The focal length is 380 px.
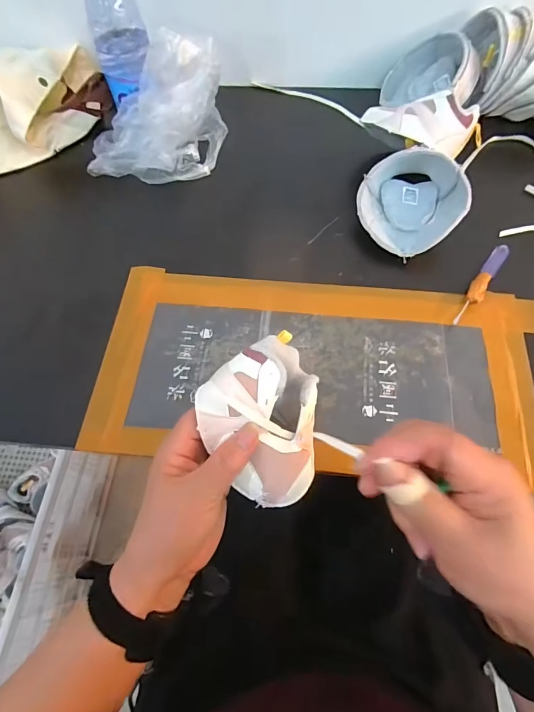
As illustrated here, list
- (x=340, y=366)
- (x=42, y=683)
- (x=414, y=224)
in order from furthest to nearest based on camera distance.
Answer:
(x=414, y=224) → (x=340, y=366) → (x=42, y=683)

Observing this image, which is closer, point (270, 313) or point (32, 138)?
point (270, 313)

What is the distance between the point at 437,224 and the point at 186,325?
31.4cm

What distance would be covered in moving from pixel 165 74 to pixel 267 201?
0.228 meters

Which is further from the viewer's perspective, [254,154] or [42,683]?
[254,154]

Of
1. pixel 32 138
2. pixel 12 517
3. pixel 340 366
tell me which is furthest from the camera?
pixel 12 517

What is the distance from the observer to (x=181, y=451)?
27.8 centimetres

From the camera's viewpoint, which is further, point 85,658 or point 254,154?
point 254,154

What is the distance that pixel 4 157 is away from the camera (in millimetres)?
534

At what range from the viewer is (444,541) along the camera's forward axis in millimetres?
200

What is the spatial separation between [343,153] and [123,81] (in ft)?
1.091

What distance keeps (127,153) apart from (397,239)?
0.374m

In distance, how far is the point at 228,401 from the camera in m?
0.282

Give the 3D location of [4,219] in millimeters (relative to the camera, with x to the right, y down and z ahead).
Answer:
(-350, -183, 507)

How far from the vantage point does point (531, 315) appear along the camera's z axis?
0.409m

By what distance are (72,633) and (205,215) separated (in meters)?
0.524

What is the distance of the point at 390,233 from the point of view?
449 mm

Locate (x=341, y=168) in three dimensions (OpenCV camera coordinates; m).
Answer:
(0.119, -0.297, 0.602)

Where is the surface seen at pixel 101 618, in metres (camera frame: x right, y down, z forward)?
(-0.112, 0.178, 0.258)

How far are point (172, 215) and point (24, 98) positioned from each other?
235 mm

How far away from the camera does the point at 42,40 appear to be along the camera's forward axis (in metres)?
1.004

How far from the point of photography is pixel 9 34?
0.945 m

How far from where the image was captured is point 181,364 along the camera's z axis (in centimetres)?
39.9
